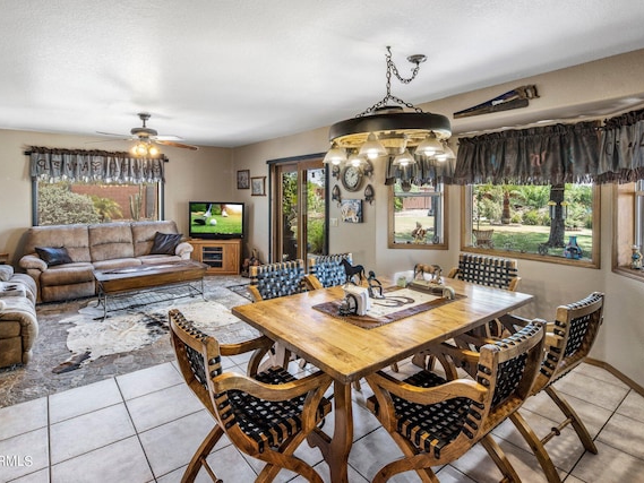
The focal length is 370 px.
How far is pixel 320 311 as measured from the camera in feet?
7.36

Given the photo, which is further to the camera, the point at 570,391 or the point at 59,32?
the point at 570,391

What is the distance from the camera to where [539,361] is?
1569 millimetres

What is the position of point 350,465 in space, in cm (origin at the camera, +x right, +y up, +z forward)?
(15, -119, 198)

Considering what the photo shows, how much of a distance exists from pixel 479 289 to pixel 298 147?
397 cm

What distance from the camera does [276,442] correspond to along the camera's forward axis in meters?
1.51

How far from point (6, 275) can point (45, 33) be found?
10.7ft

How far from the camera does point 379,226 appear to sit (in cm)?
464

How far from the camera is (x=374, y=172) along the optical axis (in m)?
4.69

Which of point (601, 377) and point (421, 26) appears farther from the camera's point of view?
point (601, 377)

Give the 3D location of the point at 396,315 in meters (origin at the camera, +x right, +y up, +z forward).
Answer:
(0.43, -0.42, 2.16)

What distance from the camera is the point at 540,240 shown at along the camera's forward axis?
12.0 ft

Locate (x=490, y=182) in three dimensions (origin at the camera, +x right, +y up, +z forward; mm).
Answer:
(1697, 594, 3795)

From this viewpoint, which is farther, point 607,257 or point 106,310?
point 106,310

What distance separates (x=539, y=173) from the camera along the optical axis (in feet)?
11.2

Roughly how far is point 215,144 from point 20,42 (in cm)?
474

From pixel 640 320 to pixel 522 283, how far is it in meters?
0.98

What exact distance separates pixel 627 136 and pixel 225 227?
19.6ft

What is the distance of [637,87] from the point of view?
2575mm

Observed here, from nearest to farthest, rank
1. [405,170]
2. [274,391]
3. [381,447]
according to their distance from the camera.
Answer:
[274,391] → [381,447] → [405,170]

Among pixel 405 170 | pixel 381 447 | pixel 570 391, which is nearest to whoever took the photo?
pixel 381 447

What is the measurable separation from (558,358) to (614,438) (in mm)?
912

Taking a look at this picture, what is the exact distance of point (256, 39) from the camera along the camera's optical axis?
95.1 inches
